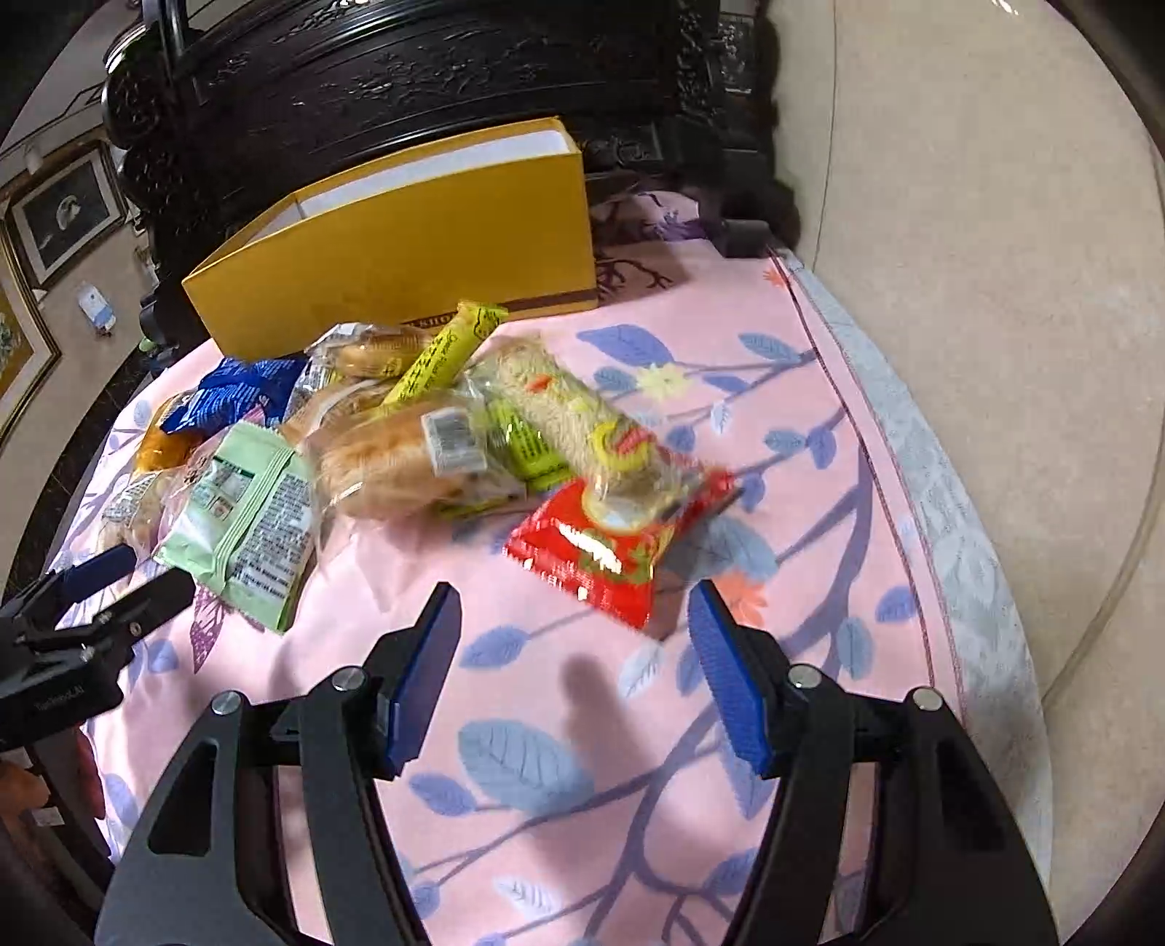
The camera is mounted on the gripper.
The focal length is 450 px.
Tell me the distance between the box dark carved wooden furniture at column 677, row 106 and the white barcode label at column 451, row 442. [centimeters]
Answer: 47.9 centimetres
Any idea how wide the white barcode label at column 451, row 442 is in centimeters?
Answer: 1.9 centimetres
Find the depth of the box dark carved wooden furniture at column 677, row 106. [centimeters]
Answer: 36.9 centimetres
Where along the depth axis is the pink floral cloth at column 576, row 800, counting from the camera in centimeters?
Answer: 12.5 centimetres
